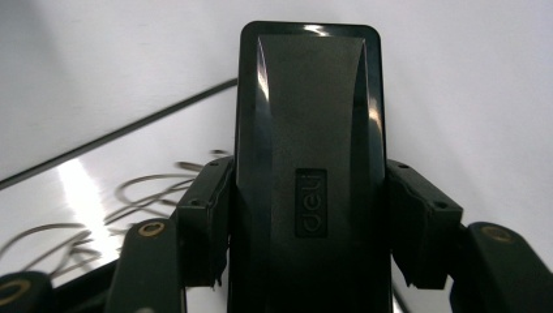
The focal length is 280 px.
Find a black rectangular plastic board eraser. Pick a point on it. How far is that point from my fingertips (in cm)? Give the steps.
Where the fingertips would meet: at (298, 172), depth ~ 11.2 cm
Black rectangular plastic board eraser: at (309, 244), depth ~ 7.7 cm
Forward = object depth - fingertip depth = 7.7 - 11.2 = -3.5 cm
Right of the fingertips ~ 0.0 cm
Down from the fingertips ~ 1.7 cm
Straight-line distance = sqrt(forward**2 + right**2 + down**2) = sqrt((-3.5)**2 + 0.0**2 + 1.7**2) = 3.9 cm
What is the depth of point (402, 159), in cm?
13.5
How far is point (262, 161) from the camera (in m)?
0.08
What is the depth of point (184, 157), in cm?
11.6
